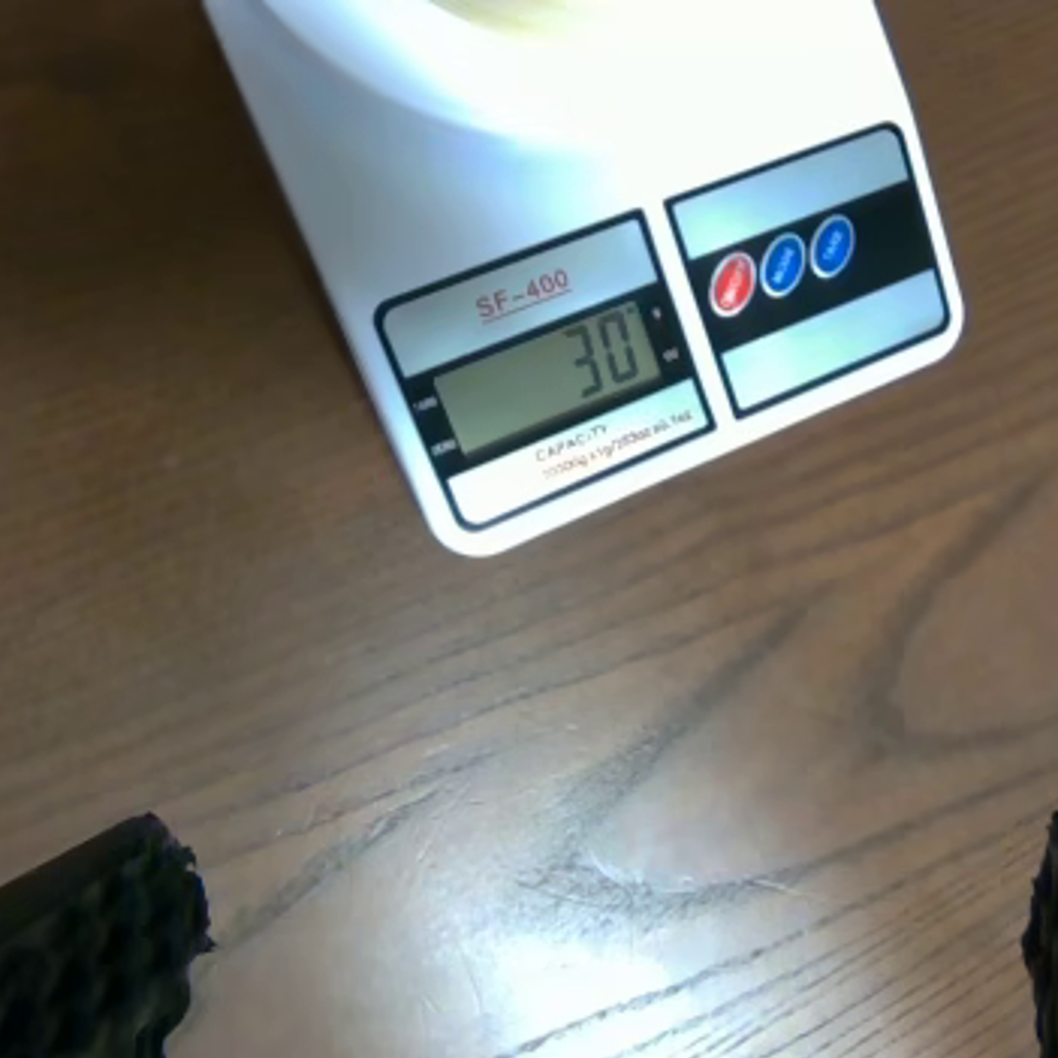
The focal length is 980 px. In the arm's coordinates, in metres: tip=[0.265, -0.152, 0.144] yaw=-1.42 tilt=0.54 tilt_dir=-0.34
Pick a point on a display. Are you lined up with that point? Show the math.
Display: pixel (586, 363)
Spot straight below the gripper: (448, 686)
Offset right in the picture ≈ 0.029 m
Offset up in the picture ≈ 0.078 m
Picture right, in the arm's axes = (cos(yaw), sin(yaw)) = (cos(-1.42), sin(-1.42)) = (0.150, -0.989)
Picture up, in the arm's axes = (-sin(yaw), cos(yaw)) = (0.989, 0.150)
Move = offset right × picture right + offset up × picture up = 0.029 × (0.150, -0.989) + 0.078 × (0.989, 0.150) = (0.081, -0.017) m
Goal = tip + move = (0.265, -0.152) + (0.081, -0.017) = (0.346, -0.169) m
Distance to move = √(0.081² + (-0.017)²) = 0.083 m
Lined up (within 0.02 m)? 0.083 ≥ 0.02, so no
